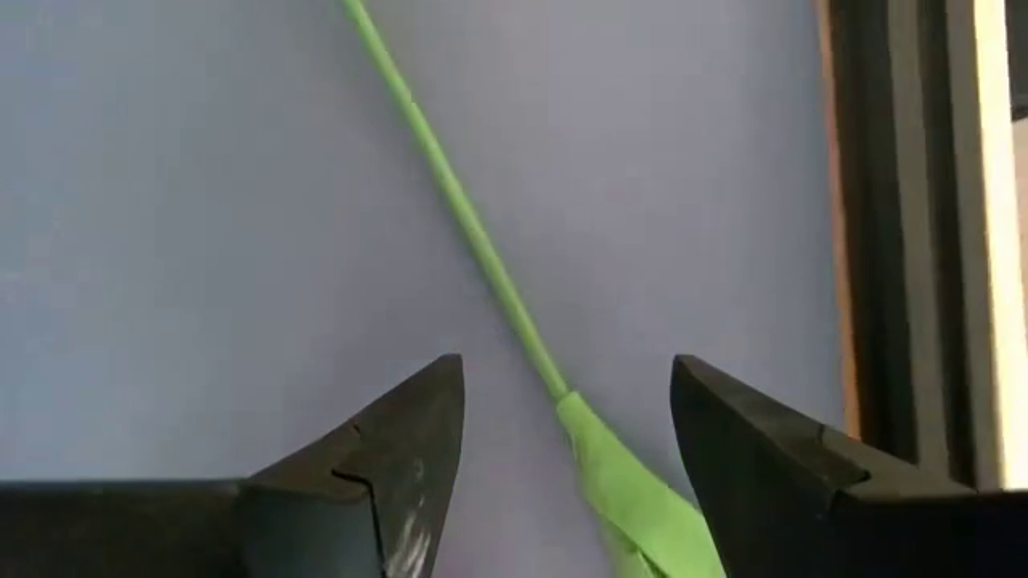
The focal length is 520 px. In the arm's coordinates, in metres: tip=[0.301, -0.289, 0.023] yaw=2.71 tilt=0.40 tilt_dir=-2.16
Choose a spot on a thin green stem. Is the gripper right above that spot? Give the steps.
Thin green stem: pixel (466, 209)
Going straight down, the gripper lands at: (558, 369)
Gap right in the picture: about -0.022 m
Gap up in the picture: about 0.039 m
Picture right, in the arm's axes = (cos(yaw), sin(yaw)) = (cos(2.71), sin(2.71)) = (-0.908, 0.418)
Picture up, in the arm's axes = (-sin(yaw), cos(yaw)) = (-0.418, -0.908)
Move = gap right * picture right + gap up * picture up = -0.022 * (-0.908, 0.418) + 0.039 * (-0.418, -0.908) = (0.004, -0.045) m
New position = tip + move = (0.301, -0.289) + (0.004, -0.045) = (0.305, -0.334) m
Length of the move = sqrt(0.004^2 + (-0.045)^2) = 0.045 m
Lined up (within 0.02 m)? 0.045 >= 0.02, so no
